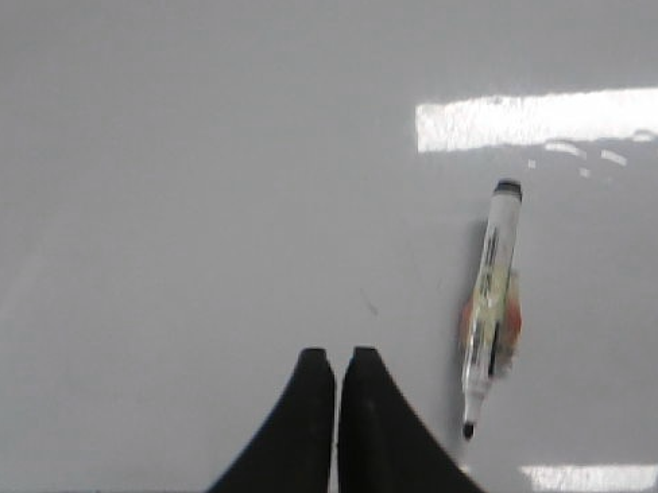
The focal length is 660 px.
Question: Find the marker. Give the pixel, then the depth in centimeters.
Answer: (491,307), 34 centimetres

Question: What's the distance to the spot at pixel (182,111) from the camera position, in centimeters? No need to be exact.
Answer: ~42 centimetres

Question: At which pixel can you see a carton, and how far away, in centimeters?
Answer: no carton in this image

